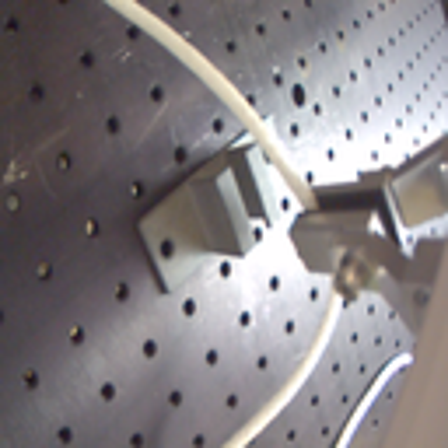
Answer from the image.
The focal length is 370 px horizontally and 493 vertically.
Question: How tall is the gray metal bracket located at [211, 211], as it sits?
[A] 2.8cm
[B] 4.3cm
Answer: A

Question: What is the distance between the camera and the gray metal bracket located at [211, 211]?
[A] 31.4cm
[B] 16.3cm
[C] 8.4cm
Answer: B

